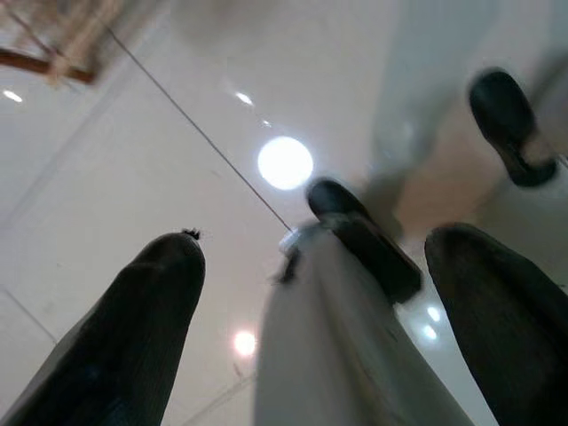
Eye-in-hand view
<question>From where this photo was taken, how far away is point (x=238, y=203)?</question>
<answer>67.8 cm</answer>
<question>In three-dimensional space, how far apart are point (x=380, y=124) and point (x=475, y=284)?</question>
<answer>55.8 cm</answer>
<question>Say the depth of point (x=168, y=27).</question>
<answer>61.2 cm</answer>
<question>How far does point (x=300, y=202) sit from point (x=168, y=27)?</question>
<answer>37.8 cm</answer>
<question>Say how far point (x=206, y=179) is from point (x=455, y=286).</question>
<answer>63.2 cm</answer>
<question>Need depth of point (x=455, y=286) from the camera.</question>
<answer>8.6 cm</answer>
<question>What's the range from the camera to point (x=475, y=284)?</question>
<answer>8.0 cm</answer>
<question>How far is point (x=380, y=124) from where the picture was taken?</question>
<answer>60.1 cm</answer>
